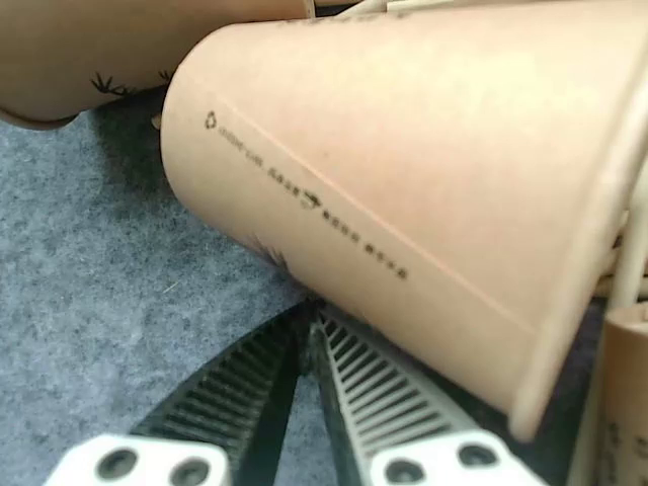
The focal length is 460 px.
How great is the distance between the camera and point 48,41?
0.358 ft

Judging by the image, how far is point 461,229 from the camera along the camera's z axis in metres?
0.066

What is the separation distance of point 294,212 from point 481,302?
0.115 feet

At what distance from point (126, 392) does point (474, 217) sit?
133 millimetres

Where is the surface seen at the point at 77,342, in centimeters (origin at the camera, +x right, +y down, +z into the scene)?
(-8.4, 3.4, 15.7)

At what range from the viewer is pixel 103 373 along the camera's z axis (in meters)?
0.154

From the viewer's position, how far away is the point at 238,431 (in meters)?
0.085

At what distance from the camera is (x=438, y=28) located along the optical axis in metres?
0.072

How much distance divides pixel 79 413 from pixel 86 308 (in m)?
0.035

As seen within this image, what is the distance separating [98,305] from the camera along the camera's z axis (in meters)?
0.157

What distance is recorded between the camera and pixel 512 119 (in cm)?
6.0

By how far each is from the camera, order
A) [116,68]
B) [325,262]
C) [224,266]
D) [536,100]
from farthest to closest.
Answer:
[224,266], [116,68], [325,262], [536,100]

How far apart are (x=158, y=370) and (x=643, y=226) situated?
145mm

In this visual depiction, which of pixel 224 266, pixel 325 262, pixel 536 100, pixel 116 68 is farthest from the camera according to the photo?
pixel 224 266

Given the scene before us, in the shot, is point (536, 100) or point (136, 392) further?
point (136, 392)

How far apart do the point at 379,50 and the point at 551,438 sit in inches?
4.32

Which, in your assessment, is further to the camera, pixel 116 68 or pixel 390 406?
pixel 116 68

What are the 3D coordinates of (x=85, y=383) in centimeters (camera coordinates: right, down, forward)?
(-8.0, 4.8, 15.5)

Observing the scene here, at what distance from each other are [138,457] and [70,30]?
0.096 metres

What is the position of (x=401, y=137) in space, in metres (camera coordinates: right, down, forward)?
(0.012, -0.016, 0.068)

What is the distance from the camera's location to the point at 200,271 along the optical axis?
150 millimetres

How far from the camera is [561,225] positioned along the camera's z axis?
6.0cm

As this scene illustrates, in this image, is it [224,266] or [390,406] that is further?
[224,266]
